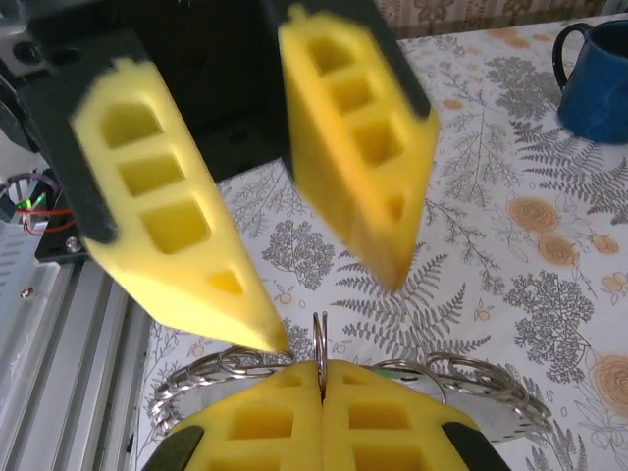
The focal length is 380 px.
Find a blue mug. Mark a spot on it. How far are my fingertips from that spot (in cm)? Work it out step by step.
Where the fingertips would meet: at (321, 381), depth ≈ 9.3 cm
Blue mug: at (594, 103), depth ≈ 35.7 cm
Ahead = object depth - fingertip depth = 35.7 - 9.3 = 26.4 cm
Right of the fingertips ≈ 26.0 cm
Down from the fingertips ≈ -16.0 cm
Total distance = sqrt(ahead^2 + right^2 + down^2) = sqrt(26.4^2 + 26.0^2 + (-16.0)^2) = 40.4 cm
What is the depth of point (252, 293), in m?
0.07
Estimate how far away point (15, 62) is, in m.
0.09
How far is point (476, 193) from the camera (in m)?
0.35
